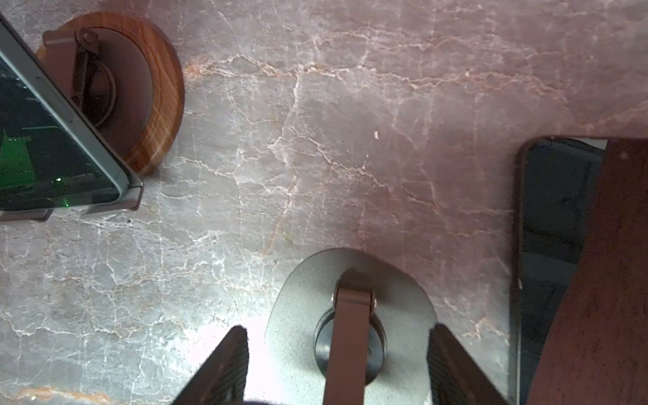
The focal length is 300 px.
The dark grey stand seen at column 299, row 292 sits 15.9 cm from the camera.
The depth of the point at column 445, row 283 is 15.0 cm.
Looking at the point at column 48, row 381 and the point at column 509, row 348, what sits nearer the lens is the point at column 509, row 348.
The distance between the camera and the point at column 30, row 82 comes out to 9.9 cm.
